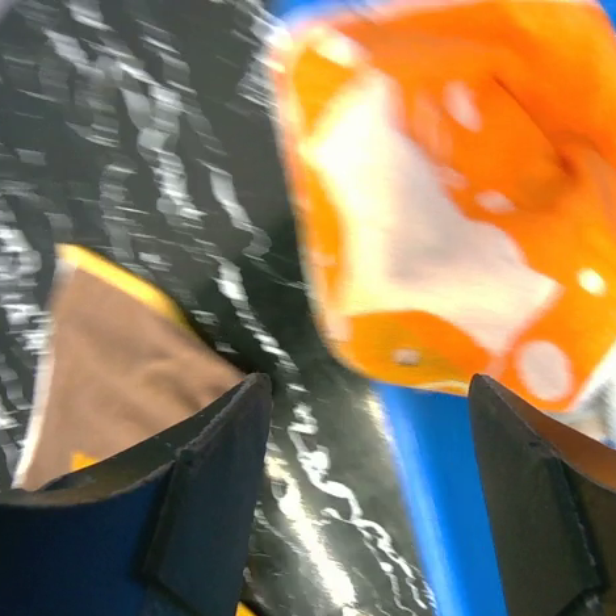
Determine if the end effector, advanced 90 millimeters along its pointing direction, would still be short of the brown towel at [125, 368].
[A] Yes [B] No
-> [A] Yes
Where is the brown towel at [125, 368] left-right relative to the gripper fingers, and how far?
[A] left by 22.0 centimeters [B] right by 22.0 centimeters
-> [A] left by 22.0 centimeters
